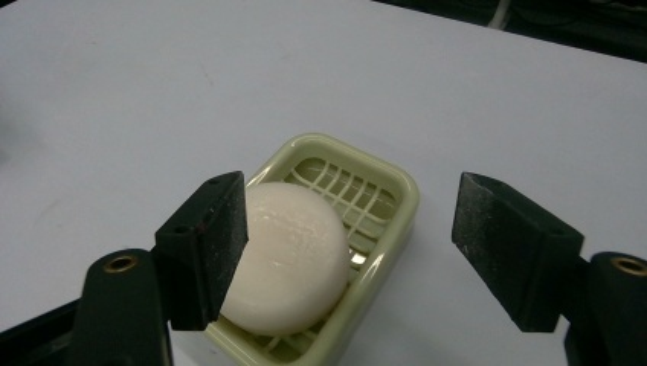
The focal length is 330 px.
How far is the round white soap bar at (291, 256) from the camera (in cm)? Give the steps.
Physical size ≈ 6.2 cm
Endpoints: (276, 334), (306, 189)
Size in the image = √((306 - 276)² + (334 - 189)²) = 148 px
Depth = focal length × physical size / size in the image = 330 × 6.2 / 148 = 13.8 cm
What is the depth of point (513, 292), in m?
0.075
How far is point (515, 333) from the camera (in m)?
0.160
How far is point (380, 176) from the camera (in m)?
0.184
